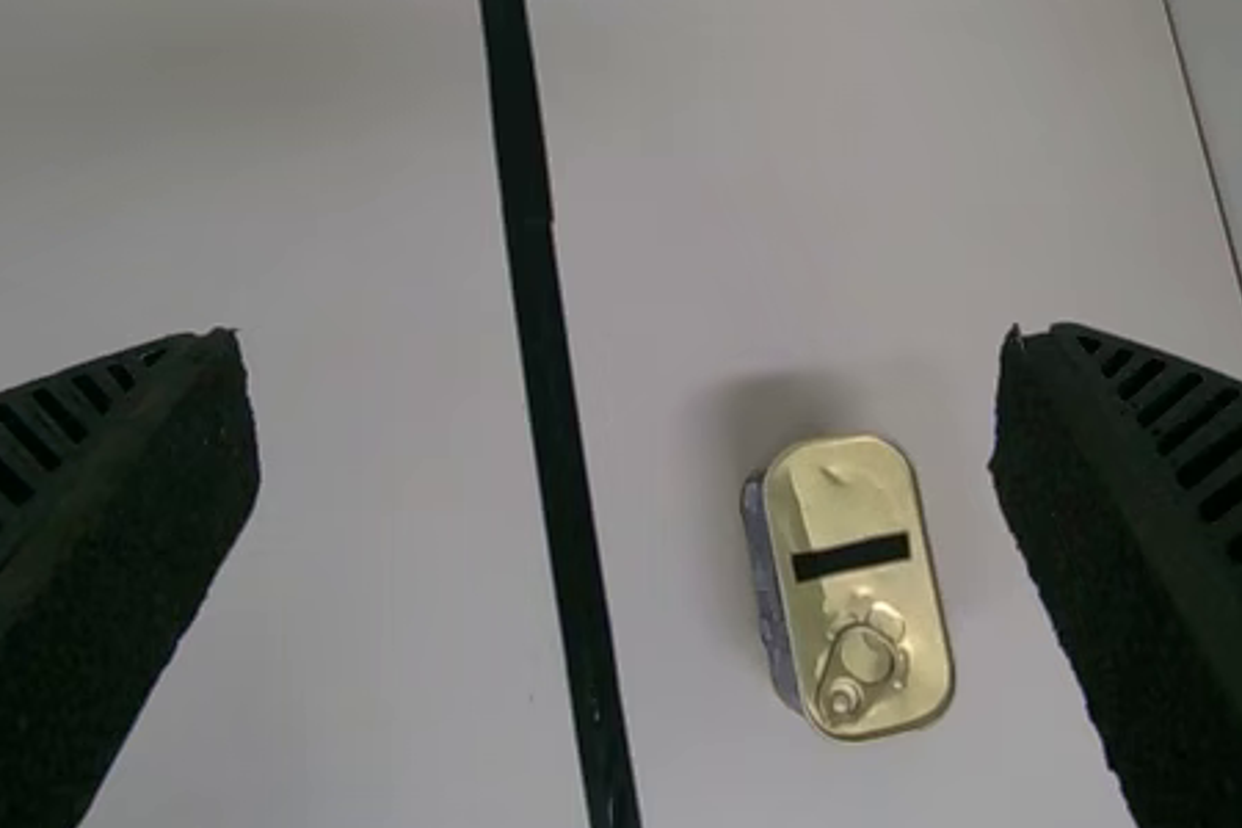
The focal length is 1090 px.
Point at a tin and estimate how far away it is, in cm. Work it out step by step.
Location: (862, 594)
Edge pixels: (816, 441), (875, 738)
Apparent span = √((875 − 816)² + (738 − 441)²) = 303 px
Real span ≈ 10.0 cm
Depth = focal length × real span ÷ apparent span = 1090 × 10.0 ÷ 303 = 36.0 cm
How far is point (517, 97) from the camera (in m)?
0.437
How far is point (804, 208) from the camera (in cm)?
45.1
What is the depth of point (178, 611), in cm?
9.8
